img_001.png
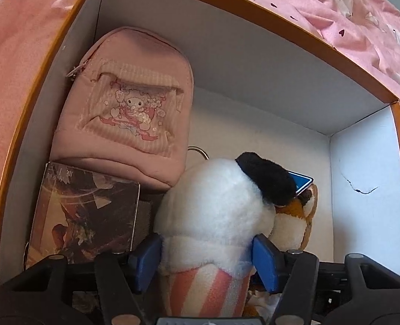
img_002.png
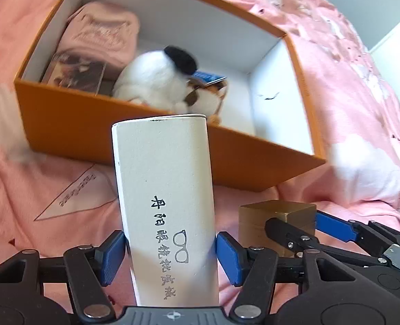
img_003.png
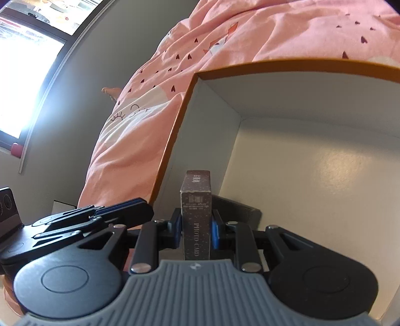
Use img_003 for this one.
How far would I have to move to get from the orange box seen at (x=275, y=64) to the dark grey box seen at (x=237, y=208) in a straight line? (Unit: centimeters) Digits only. 15.2
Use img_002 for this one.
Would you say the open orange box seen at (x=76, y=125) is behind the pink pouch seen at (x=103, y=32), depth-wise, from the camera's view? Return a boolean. false
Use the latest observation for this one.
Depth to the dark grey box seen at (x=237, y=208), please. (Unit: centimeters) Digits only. 20.4
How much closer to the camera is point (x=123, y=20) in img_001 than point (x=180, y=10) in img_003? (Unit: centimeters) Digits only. 103.3
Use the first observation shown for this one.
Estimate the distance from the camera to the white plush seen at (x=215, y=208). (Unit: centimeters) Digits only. 13.6
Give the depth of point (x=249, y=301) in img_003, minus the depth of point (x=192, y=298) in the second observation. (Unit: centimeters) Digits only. -8.7
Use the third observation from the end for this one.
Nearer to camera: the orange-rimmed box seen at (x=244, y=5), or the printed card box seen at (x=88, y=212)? printed card box
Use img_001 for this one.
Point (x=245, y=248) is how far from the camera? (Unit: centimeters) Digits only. 13.4
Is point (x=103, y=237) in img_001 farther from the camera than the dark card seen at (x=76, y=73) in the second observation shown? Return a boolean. false
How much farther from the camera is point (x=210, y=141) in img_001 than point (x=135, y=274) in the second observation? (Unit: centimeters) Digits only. 12.9
